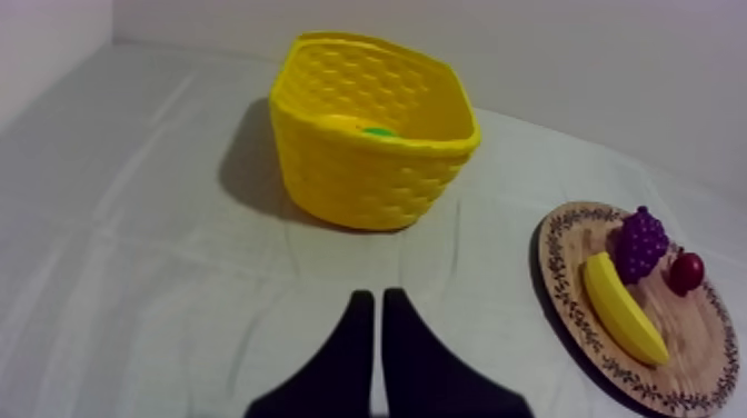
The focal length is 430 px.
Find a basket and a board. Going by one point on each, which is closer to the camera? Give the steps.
Basket: at (367, 167), depth ≈ 34.4 cm
Board: at (711, 332), depth ≈ 40.5 cm
Comparison: 34.4 < 40.5
Closer to the camera: basket
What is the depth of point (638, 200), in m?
0.623
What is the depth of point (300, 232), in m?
0.394
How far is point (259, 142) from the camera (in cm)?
48.1
